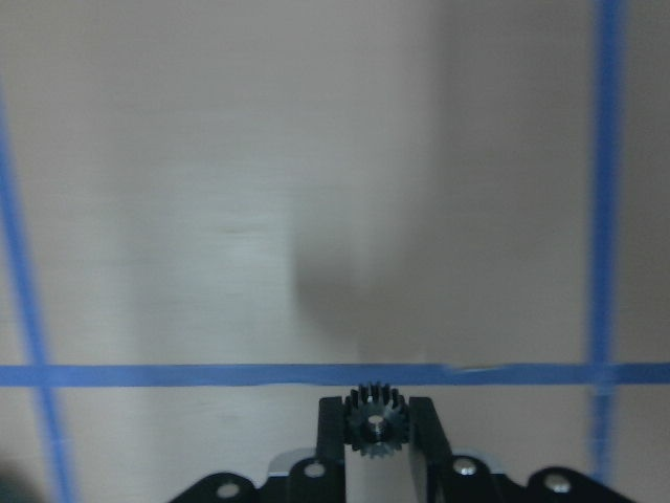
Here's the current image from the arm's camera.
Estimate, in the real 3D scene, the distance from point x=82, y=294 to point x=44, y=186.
4.8 cm
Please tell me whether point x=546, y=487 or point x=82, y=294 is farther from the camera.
Point x=82, y=294
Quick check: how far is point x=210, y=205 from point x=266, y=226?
2.4 cm
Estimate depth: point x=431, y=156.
19.4 cm
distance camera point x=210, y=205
20.0 cm
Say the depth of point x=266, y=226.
20.1 cm
